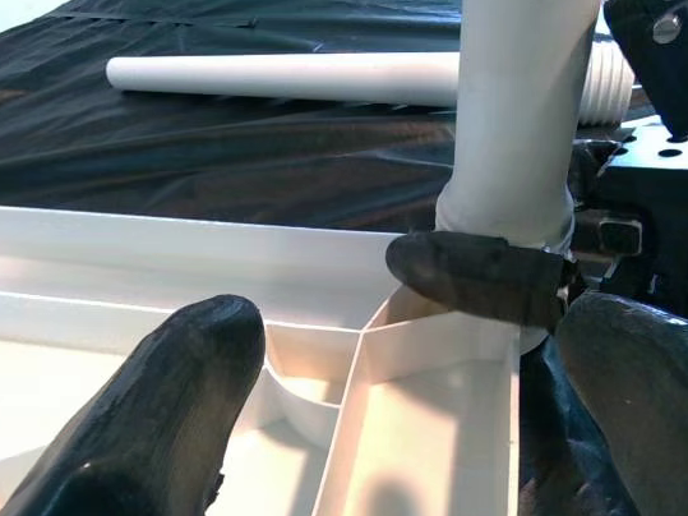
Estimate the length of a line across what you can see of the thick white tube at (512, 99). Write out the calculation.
Real size ≈ 3.6 cm
Opposite edges: (459, 93), (578, 108)
Apparent size = sqrt((578 - 459)^2 + (108 - 93)^2) = 120 px
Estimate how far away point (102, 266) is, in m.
0.266
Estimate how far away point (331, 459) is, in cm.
15.4
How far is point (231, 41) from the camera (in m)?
0.491
